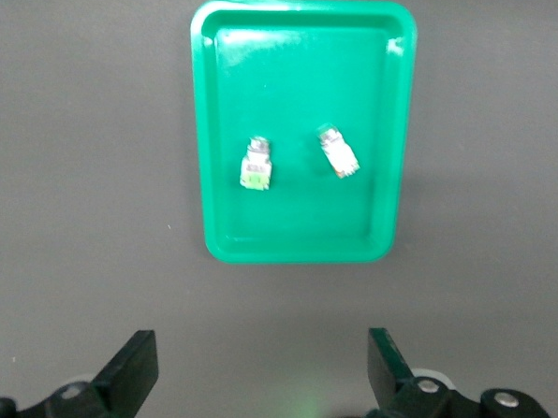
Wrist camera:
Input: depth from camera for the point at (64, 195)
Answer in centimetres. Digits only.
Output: 51.2
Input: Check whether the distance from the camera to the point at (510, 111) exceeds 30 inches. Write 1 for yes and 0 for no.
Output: 0
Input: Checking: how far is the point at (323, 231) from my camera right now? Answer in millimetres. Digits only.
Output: 533
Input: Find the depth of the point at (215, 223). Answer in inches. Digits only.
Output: 19.9
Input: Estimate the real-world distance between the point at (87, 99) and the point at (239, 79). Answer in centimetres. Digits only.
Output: 19.7
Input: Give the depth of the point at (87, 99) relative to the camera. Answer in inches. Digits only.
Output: 18.5
